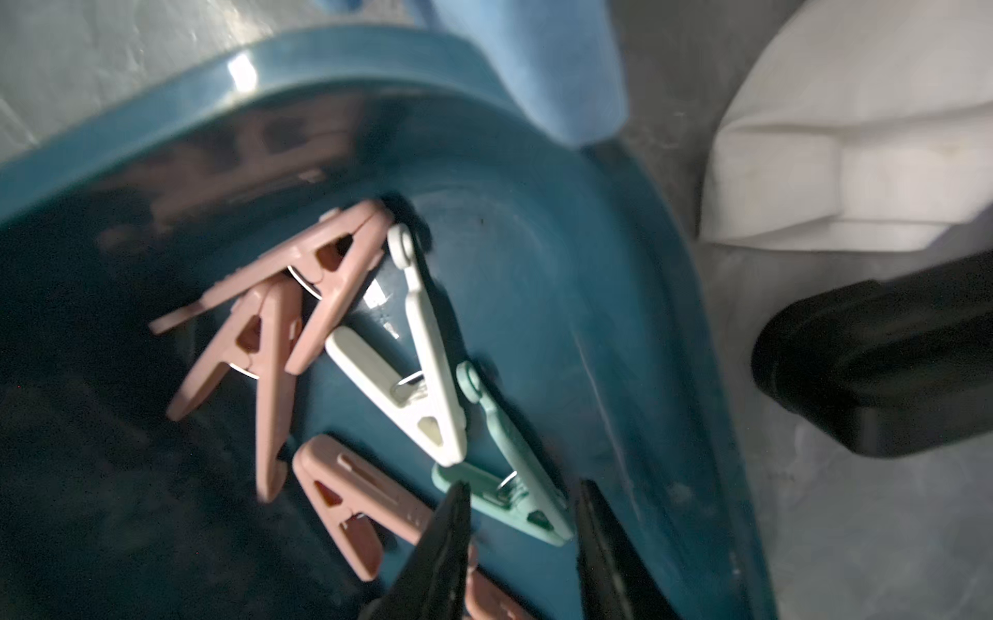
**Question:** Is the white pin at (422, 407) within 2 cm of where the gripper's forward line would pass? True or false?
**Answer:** false

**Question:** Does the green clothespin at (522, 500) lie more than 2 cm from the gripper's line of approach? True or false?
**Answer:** true

